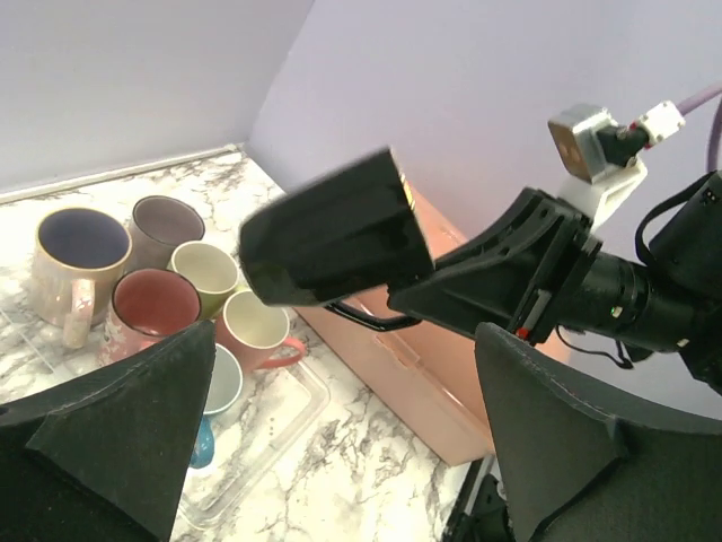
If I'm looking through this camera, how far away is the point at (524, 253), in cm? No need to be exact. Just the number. 28
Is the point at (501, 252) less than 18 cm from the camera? no
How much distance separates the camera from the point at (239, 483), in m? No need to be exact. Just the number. 0.50
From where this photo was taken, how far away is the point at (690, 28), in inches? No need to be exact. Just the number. 21
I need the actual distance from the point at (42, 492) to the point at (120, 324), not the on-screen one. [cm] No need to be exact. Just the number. 39
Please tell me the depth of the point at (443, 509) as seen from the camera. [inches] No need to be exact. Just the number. 25
